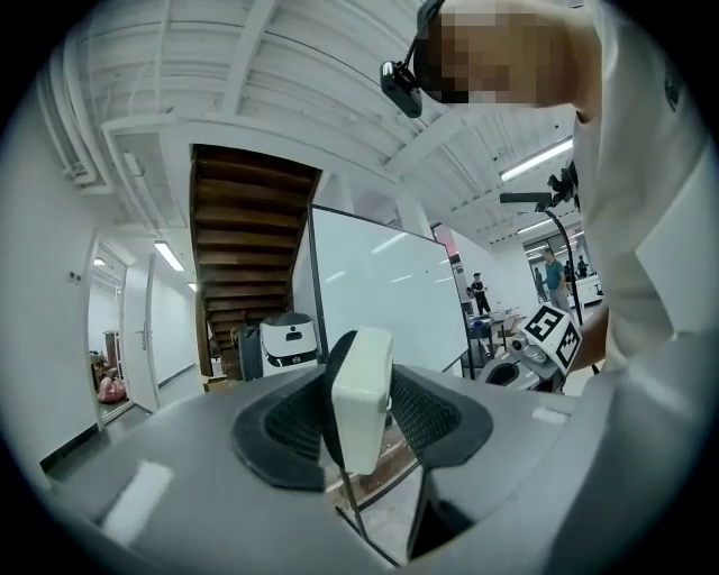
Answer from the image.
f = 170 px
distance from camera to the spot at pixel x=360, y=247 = 30 in.
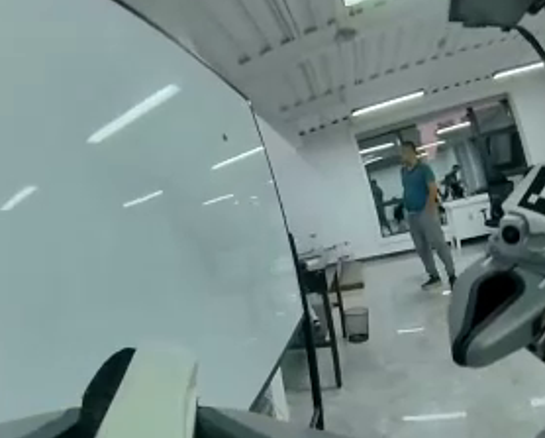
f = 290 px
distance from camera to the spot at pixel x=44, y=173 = 10 in.
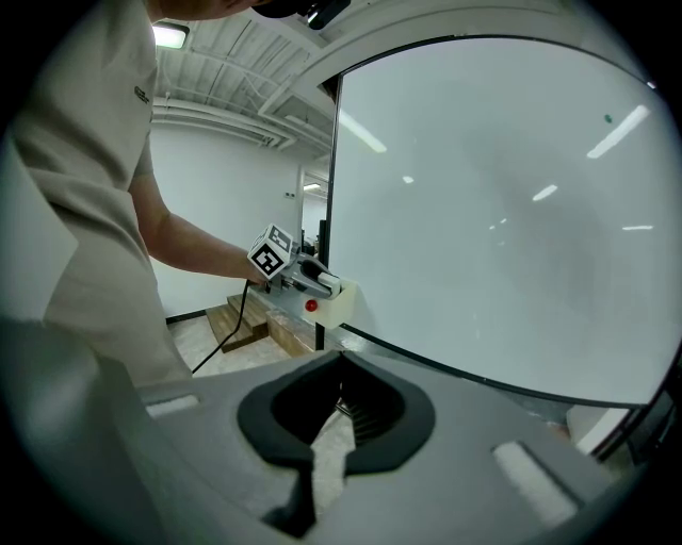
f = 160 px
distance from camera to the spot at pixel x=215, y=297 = 77 in.
